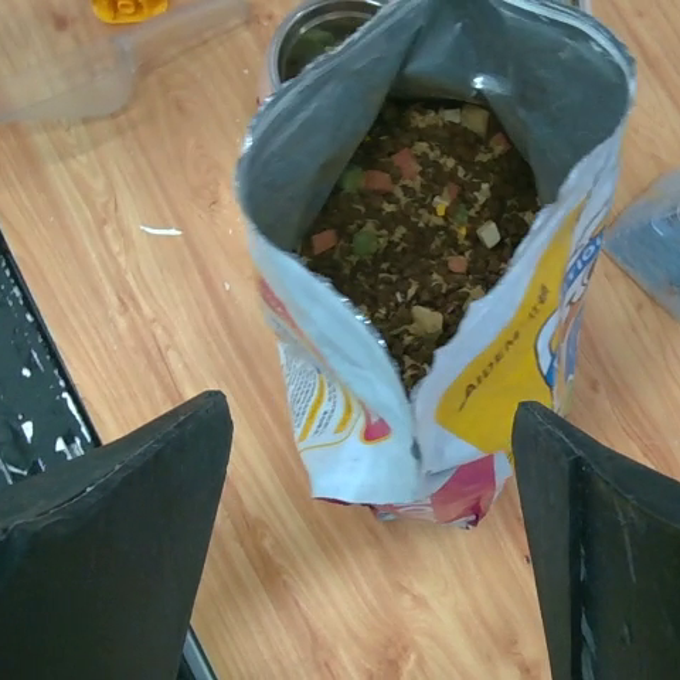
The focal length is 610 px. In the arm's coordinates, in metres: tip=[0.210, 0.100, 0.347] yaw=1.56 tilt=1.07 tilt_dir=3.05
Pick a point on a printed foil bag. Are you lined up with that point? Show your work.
Printed foil bag: at (405, 456)
Spot straight below the gripper: (344, 429)
Offset right in the picture ≈ 0.022 m
Offset up in the picture ≈ -0.012 m
Picture right, in the arm's axes = (cos(yaw), sin(yaw)) = (cos(1.56), sin(1.56)) = (0.011, 1.000)
Picture up, in the arm's axes = (-sin(yaw), cos(yaw)) = (-1.000, 0.011)
Move = offset right × picture right + offset up × picture up = 0.022 × (0.011, 1.000) + (-0.012) × (-1.000, 0.011) = (0.012, 0.022) m
Target = tip + move = (0.210, 0.100) + (0.012, 0.022) = (0.222, 0.122) m
Length of the move = √(0.012² + 0.022²) = 0.025 m
Lined up (within 0.02 m)? 0.025 ≥ 0.02, so no
